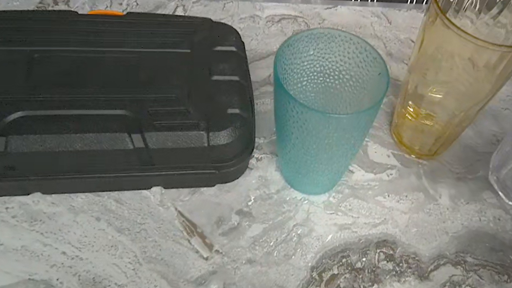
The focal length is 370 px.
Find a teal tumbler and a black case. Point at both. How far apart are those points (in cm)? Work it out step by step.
Teal tumbler: at (330, 72), depth ≈ 28.6 cm
Black case: at (50, 102), depth ≈ 26.7 cm
Offset across the image ≈ 20.4 cm
Depth offset = 28.6 - 26.7 = 1.9 cm
Total distance = √(offset across the image² + depth offset²) = √(20.4² + 1.9²) = 20.5 cm
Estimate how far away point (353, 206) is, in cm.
33.3
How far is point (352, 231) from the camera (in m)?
0.320
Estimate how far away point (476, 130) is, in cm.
39.9
